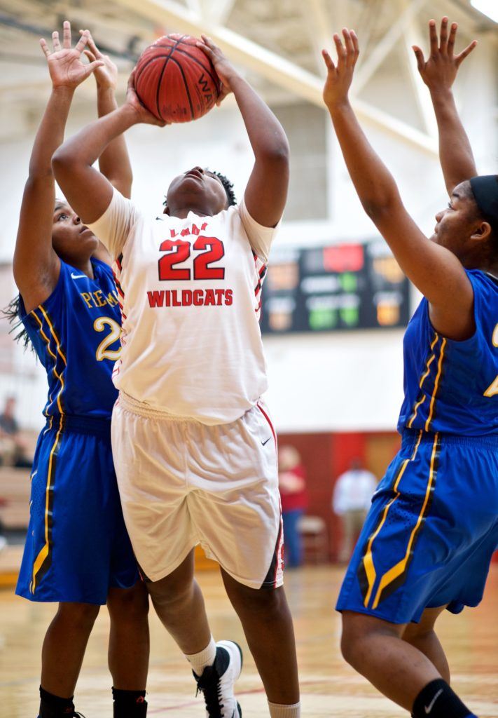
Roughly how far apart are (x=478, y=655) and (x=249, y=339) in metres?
3.34

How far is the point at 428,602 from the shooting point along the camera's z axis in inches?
118

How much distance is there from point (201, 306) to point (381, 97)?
14.9 m

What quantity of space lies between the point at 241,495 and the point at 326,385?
46.0 ft

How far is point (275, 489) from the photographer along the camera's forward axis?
3.18 m

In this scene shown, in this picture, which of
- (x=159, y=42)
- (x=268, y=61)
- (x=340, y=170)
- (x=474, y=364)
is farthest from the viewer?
(x=340, y=170)

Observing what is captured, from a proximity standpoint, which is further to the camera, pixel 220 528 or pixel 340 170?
pixel 340 170

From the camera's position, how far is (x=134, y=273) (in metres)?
3.15

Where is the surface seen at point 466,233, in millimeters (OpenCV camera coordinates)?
(722, -418, 2994)

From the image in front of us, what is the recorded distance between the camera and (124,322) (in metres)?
3.22

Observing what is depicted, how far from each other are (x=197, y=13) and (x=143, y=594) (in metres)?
8.04

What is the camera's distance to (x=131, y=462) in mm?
3160

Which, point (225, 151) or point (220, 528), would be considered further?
point (225, 151)

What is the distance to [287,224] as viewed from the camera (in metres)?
17.2

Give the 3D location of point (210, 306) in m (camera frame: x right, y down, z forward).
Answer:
(-0.13, -0.18, 3.10)

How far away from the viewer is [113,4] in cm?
1534

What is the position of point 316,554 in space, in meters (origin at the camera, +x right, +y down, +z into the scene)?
(1.25, 3.63, 16.70)

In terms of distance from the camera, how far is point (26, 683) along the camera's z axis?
188 inches

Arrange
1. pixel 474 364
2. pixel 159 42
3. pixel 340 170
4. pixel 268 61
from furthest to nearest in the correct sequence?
1. pixel 340 170
2. pixel 268 61
3. pixel 159 42
4. pixel 474 364

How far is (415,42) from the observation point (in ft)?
44.3

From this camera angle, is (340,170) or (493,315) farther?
(340,170)

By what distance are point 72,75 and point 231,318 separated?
1.15 meters

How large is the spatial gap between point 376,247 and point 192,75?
12.6m
